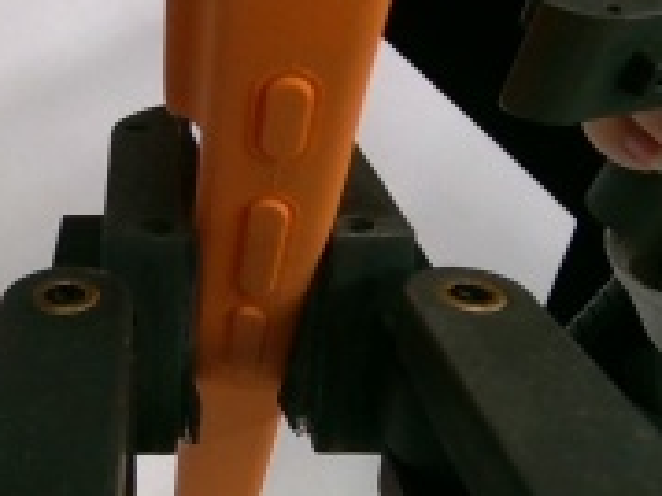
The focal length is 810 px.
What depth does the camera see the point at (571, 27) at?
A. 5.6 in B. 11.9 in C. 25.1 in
A
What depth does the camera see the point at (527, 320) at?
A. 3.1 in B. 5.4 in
A
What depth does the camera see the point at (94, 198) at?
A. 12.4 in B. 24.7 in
A
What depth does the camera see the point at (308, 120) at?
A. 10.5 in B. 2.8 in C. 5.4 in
B
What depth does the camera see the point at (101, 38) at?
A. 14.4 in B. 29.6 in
A
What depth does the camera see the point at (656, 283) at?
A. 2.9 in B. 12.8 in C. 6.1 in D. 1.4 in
B
